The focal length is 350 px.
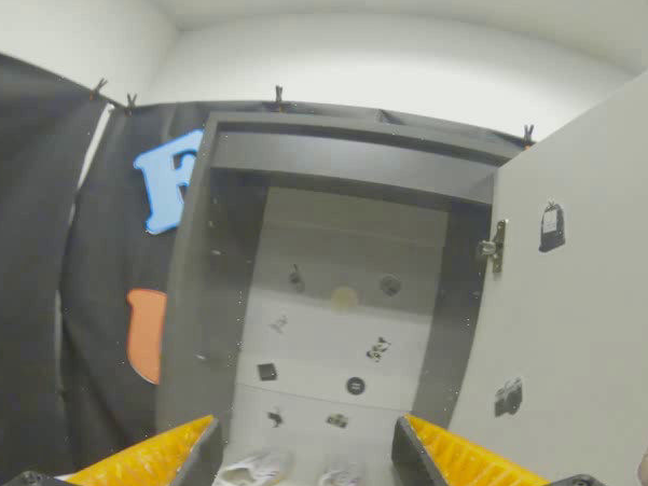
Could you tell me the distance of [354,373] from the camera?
607 millimetres

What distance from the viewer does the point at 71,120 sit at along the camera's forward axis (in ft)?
2.91

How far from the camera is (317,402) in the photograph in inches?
23.60

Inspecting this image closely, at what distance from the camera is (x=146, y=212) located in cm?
99.4

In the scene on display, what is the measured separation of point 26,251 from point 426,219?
1.08m

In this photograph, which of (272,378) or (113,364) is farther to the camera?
(113,364)

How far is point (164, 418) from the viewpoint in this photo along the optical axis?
40.3cm

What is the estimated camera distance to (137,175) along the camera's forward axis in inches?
40.15

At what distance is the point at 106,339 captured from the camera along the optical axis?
2.889 feet

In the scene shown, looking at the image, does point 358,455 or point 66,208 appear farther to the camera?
point 66,208

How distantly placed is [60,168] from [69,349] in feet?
2.21

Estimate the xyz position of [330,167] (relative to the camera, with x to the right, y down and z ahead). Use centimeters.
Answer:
(0.8, -9.6, 38.2)

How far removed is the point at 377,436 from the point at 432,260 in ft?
1.34

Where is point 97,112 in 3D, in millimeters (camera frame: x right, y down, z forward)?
(-768, -565, 978)

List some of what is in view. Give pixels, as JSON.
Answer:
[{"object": "shoe cabinet", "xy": [210, 249]}]

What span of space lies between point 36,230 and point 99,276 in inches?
10.86

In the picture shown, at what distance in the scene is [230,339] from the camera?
1.921ft
